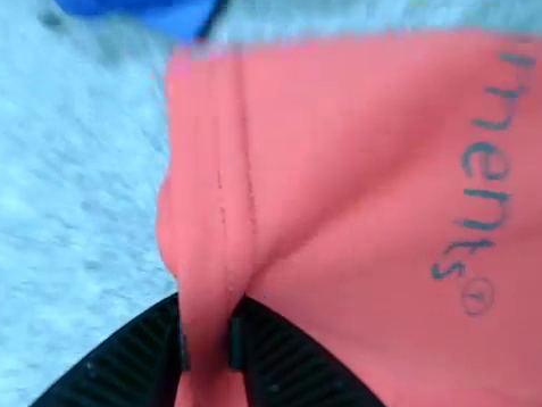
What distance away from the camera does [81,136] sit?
15.1 cm

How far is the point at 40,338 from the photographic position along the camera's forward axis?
17.1cm

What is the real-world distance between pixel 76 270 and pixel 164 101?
6.2 cm

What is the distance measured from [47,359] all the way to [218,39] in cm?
12.2

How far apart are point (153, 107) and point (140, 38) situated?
1.9cm

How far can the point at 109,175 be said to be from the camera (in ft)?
0.511

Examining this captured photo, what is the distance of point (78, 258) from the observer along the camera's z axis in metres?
0.163

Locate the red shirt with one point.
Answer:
[359, 214]

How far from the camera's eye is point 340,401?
9.1cm

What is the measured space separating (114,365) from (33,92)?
0.089m

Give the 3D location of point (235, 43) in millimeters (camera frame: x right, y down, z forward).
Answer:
(-10, -45, 147)

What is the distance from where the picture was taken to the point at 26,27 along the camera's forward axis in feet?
0.461

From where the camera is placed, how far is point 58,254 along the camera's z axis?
6.38 inches

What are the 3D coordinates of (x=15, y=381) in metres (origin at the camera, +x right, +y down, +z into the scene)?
(-0.090, 0.063, 0.175)

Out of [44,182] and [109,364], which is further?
[44,182]

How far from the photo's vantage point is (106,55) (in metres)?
0.145

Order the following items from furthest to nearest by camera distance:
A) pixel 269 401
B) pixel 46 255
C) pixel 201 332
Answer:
pixel 46 255 → pixel 201 332 → pixel 269 401

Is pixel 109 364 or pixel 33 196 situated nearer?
pixel 109 364
